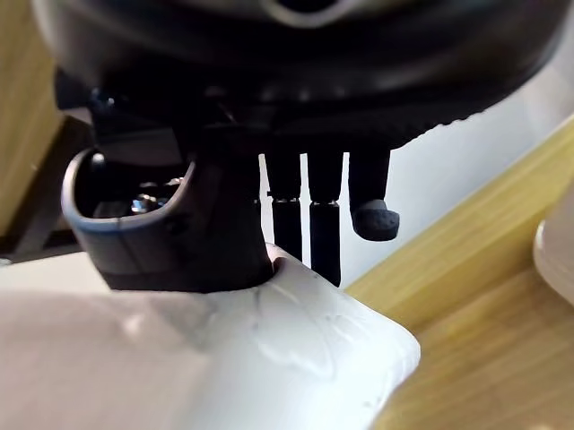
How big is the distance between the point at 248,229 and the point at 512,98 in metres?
0.236

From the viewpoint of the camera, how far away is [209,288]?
0.230ft

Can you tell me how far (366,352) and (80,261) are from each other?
84 millimetres

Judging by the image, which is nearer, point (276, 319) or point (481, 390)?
point (276, 319)

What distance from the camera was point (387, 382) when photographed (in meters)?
0.083

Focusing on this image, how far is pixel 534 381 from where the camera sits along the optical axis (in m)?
0.147

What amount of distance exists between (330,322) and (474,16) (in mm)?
73

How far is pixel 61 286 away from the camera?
62mm

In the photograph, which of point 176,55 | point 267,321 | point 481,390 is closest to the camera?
point 176,55

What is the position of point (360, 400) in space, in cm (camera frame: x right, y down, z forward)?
(1.8, 4.8, 7.2)

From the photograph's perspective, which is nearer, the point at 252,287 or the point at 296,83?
the point at 296,83

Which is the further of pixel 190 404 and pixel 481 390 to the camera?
pixel 481 390

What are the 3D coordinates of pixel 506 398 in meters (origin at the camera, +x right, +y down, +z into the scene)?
(0.122, 0.101, 0.151)

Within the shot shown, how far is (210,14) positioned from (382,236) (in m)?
0.086

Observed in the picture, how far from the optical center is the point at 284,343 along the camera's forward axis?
66 mm

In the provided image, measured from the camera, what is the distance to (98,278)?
0.063 meters

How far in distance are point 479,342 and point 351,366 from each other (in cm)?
16.7

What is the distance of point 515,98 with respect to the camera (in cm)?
19.6

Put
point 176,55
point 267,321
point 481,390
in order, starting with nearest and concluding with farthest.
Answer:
1. point 176,55
2. point 267,321
3. point 481,390

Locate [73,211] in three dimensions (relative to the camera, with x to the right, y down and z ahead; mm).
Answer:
(-47, -2, 57)

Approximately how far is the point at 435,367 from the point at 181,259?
21.6 centimetres

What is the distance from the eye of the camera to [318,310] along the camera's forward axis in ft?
0.255

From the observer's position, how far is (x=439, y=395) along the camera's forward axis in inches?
7.34
